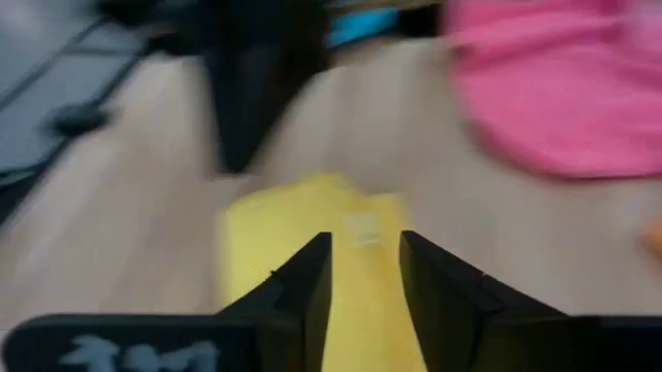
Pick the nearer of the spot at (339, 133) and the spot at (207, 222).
spot at (207, 222)
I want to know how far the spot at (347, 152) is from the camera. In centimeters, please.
26.5
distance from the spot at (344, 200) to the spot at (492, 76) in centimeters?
18.6
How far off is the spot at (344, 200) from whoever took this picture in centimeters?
23.1
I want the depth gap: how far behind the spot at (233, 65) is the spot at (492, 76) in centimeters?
15.2
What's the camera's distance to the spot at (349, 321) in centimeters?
17.9
